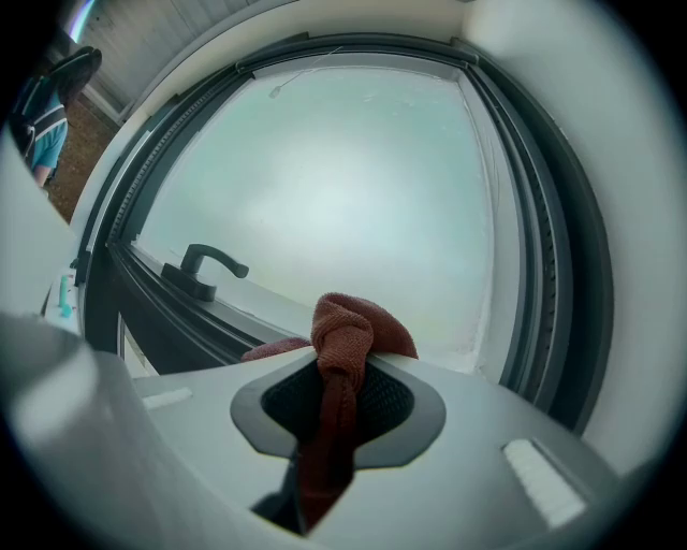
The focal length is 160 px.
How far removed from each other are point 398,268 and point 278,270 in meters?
0.14

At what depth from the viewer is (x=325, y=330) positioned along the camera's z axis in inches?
3.53

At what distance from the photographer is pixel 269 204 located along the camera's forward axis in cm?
20.9

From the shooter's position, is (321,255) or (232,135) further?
(232,135)

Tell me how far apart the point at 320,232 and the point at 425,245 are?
0.13 metres

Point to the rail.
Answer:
(161, 313)

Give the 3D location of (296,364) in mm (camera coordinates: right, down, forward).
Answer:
(-24, 48, 75)

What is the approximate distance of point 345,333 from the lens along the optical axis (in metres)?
0.09

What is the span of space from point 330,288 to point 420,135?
0.29m

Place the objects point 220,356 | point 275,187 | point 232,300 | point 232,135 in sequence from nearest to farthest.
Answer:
point 220,356 → point 232,300 → point 275,187 → point 232,135

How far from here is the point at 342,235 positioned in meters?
0.19

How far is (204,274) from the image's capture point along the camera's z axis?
191 millimetres

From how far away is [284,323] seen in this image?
0.17 metres

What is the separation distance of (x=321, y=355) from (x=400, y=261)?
13.4 cm

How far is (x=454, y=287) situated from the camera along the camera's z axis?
165mm

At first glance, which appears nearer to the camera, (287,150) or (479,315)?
(479,315)

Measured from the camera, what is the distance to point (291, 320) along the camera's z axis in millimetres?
173

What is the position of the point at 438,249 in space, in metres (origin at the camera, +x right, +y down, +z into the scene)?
(0.112, -0.025, 0.175)

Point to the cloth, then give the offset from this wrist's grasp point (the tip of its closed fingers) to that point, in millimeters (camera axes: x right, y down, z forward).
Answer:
[345, 329], offset (7, -20, -17)
